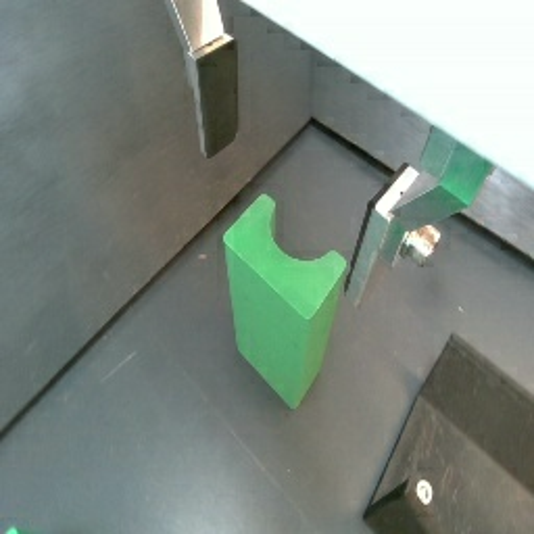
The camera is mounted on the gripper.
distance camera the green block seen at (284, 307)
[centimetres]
16.5
